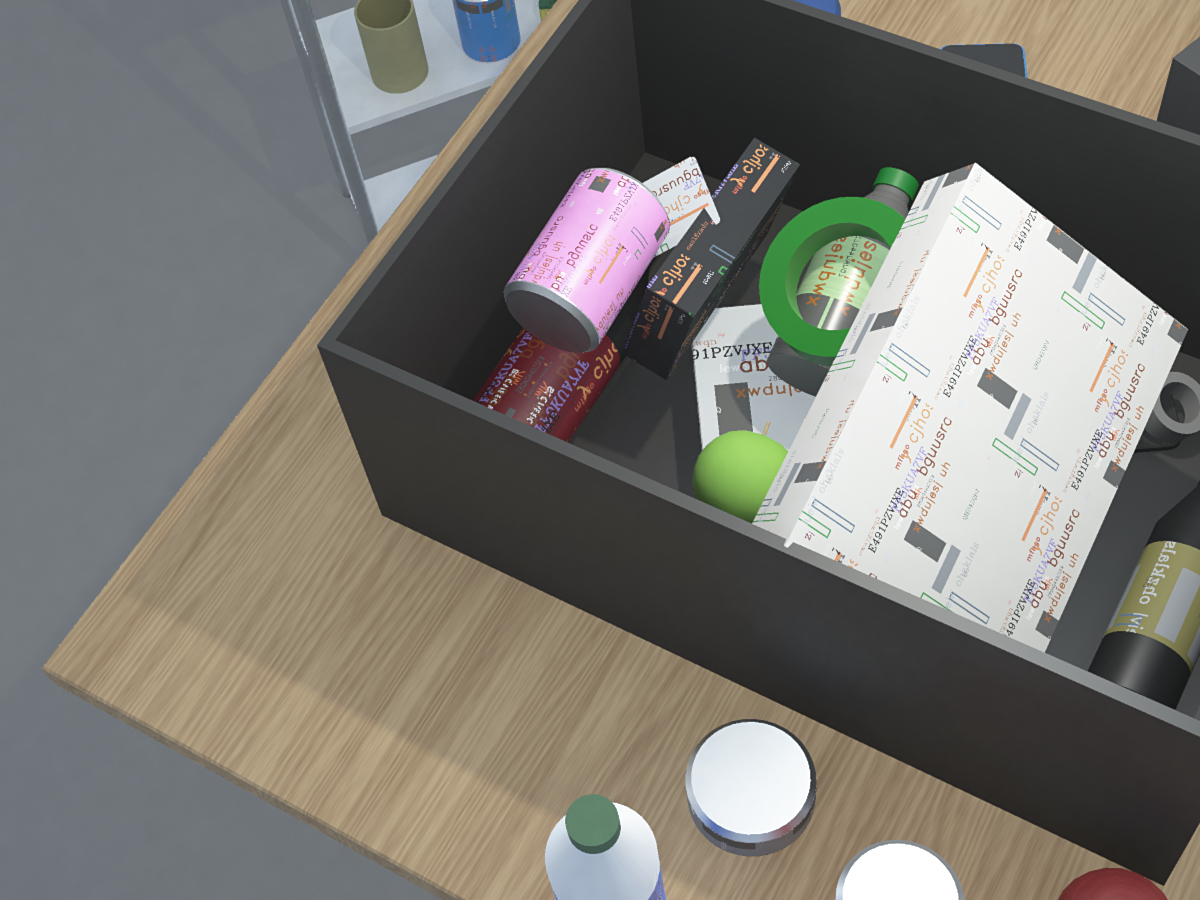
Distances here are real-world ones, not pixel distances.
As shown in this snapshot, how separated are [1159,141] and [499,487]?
492 millimetres

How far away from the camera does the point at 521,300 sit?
3.932 feet

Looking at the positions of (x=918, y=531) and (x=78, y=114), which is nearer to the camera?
(x=918, y=531)

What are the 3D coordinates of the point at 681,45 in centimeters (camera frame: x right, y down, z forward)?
(6.2, -30.6, 135.4)

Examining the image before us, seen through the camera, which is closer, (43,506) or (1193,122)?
(1193,122)

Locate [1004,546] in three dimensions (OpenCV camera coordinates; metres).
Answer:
(0.248, 0.059, 1.097)

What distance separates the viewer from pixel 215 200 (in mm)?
2563

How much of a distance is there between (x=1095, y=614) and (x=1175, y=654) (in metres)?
0.09

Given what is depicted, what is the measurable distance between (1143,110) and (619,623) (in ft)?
2.06

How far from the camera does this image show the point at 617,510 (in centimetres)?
110.7

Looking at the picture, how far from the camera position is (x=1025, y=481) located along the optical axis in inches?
43.57

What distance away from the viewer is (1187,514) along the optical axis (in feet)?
3.95

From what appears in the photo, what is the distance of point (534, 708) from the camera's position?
123.6cm

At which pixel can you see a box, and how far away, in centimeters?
(977, 412), 109.6 centimeters

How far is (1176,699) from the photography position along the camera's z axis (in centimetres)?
115.3

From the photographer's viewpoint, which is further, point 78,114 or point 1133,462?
point 78,114

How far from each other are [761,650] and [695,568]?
8.8 centimetres

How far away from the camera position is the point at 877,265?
1.23 meters
